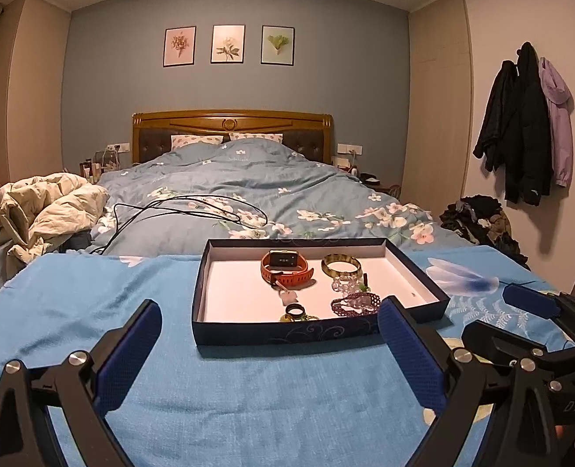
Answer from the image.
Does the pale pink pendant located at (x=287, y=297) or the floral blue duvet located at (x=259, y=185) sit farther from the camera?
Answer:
The floral blue duvet
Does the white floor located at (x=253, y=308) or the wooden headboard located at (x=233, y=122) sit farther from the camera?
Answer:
The wooden headboard
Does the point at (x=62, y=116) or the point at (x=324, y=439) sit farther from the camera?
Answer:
The point at (x=62, y=116)
